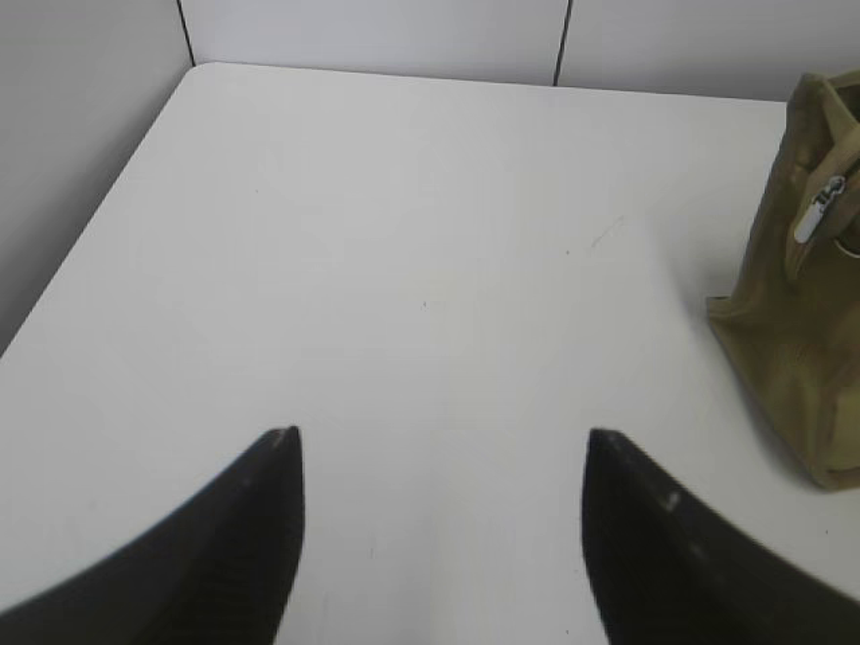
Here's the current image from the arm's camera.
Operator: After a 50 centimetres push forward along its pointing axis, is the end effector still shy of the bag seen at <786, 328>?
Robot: No.
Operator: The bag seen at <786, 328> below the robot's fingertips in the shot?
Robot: No.
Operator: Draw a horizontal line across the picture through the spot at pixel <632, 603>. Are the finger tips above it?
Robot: Yes.
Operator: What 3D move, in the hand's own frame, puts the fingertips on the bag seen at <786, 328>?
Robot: The gripper should go 21.6 centimetres to the right, 8.8 centimetres down and 28.1 centimetres forward.
